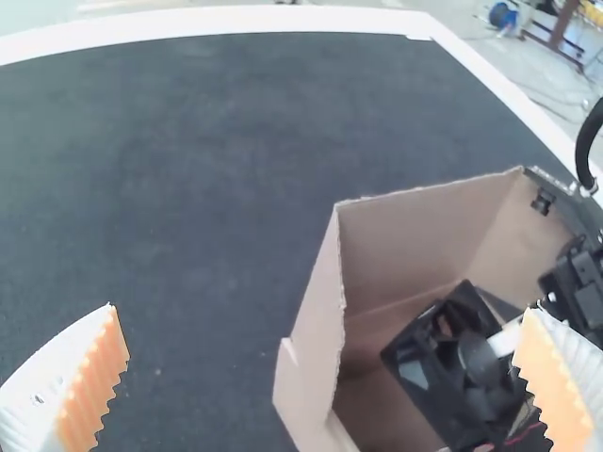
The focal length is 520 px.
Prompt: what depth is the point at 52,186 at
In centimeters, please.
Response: 51.4 cm

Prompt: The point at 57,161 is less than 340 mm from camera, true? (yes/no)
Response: no

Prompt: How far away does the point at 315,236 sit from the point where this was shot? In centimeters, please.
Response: 55.5 cm

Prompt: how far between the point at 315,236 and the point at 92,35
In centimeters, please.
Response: 59.3 cm

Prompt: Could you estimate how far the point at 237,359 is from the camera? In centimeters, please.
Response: 43.1 cm

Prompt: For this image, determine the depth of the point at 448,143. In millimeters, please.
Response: 760 mm

